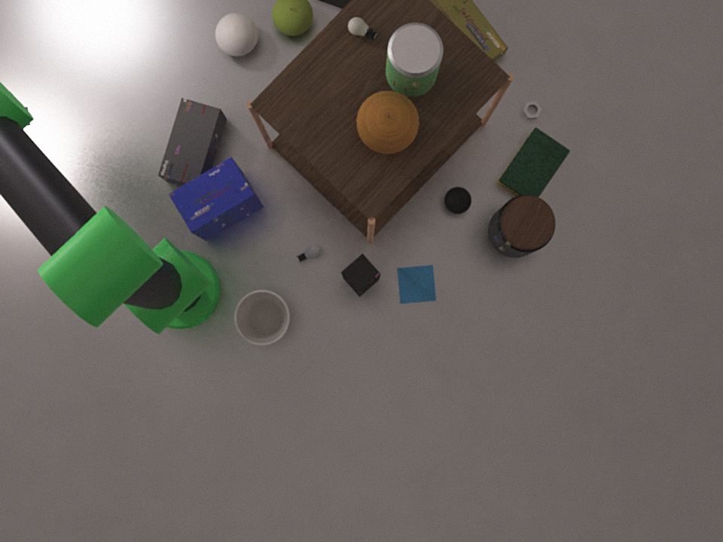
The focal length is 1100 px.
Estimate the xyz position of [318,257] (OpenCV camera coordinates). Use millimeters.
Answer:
(-68, -22, 1733)

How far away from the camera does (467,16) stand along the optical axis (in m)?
1.728

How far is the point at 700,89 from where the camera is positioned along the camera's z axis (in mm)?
1762

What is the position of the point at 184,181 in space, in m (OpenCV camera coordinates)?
(-0.268, -0.136, 1.675)

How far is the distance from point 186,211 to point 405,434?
49.0 cm

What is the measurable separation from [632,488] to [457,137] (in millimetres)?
614

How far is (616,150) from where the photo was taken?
1.757 meters

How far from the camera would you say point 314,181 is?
5.699 feet

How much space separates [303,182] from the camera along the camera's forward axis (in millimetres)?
1755

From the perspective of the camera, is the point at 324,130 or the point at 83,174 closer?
the point at 324,130

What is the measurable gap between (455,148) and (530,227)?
0.214 metres

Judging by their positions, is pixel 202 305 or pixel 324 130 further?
pixel 202 305

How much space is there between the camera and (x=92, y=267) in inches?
47.06

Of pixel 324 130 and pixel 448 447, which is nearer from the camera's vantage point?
pixel 324 130

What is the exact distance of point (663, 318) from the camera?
174.2cm

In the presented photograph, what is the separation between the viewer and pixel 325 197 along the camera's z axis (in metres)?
1.736

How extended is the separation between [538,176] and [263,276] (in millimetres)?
459
